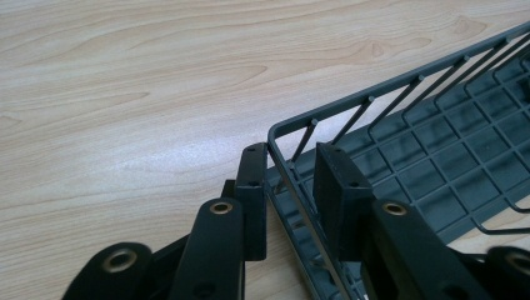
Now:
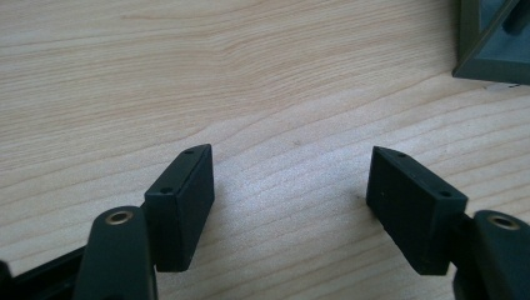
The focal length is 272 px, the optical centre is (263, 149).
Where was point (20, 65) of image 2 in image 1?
[47, 226]
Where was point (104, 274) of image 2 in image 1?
on the gripper
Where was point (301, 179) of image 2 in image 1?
out of view
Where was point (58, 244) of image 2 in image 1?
out of view
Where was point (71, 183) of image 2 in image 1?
out of view
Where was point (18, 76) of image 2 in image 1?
[47, 240]
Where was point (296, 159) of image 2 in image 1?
out of view
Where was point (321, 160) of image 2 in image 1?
out of view
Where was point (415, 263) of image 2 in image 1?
on the gripper
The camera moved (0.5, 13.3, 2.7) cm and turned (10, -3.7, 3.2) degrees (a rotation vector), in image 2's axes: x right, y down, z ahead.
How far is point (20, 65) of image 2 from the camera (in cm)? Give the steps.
Same point in image 1: (47, 226)
Lens distortion: small
Corrected for the turn = (47, 226) rotated by (-10, 3.7, -3.2) degrees = (67, 287)
Disparity in y = 287 - 65 = 222 px
Pixels from centre = 287 - 149 = 138 px
Depth = (focal length × move down - pixels from centre × move ahead) / disparity = (272 × 13.3 - 138 × 2.7) / 222 = (3617.6 - 372.6) / 222 = 3245 / 222 = 14.6 cm
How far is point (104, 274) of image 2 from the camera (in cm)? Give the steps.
Same point in image 1: it moves with the camera, so can't triangulate
Depth by eye ≈ 4.8 cm
